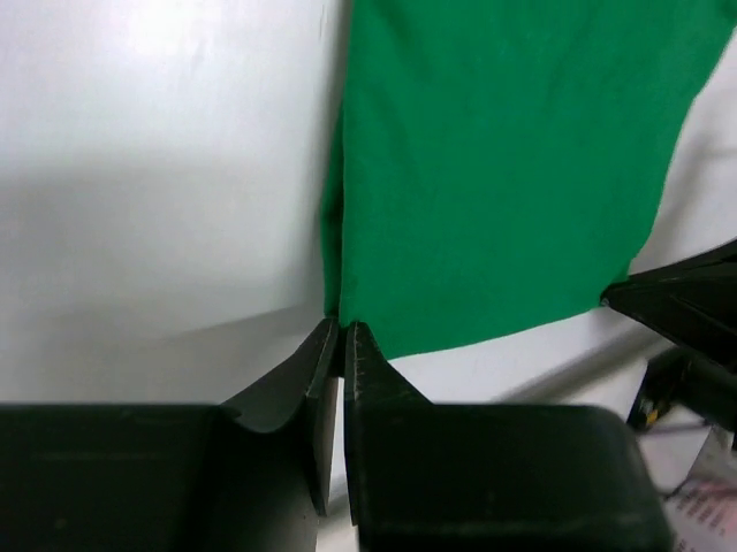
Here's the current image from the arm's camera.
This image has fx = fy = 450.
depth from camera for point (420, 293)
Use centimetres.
19.0cm
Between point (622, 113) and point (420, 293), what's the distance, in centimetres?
14.9cm
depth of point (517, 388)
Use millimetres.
296mm
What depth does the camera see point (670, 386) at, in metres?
0.456m
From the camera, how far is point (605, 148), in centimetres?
23.4cm
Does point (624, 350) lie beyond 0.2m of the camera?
yes
